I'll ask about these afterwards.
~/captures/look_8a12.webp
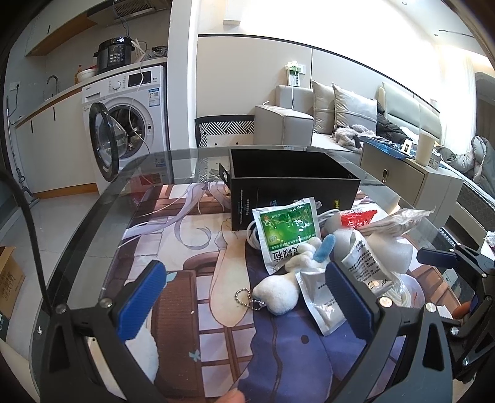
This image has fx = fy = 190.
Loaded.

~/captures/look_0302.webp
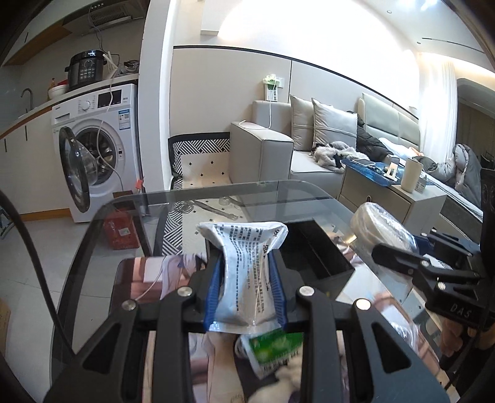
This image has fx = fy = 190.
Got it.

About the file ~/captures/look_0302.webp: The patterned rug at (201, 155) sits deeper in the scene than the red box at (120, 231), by one hundred twenty-three centimetres.
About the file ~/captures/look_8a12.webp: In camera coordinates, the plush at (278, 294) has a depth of fifteen centimetres.
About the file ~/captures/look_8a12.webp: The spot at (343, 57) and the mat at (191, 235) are two hundred fifteen centimetres apart.
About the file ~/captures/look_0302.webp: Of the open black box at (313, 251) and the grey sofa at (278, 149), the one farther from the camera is the grey sofa.
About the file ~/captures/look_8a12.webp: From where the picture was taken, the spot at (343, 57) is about one hundred twenty-nine centimetres away.
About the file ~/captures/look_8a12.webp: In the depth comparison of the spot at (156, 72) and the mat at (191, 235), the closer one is the mat at (191, 235).
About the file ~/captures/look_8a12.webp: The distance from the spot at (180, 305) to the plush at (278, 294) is nine centimetres.
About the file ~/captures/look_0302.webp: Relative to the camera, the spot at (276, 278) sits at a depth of nine centimetres.
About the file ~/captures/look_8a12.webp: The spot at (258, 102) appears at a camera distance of one hundred fifty-one centimetres.
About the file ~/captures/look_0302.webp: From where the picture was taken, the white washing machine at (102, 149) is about eighty-three centimetres away.
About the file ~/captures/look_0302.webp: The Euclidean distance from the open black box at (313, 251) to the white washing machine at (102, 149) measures one hundred fifteen centimetres.
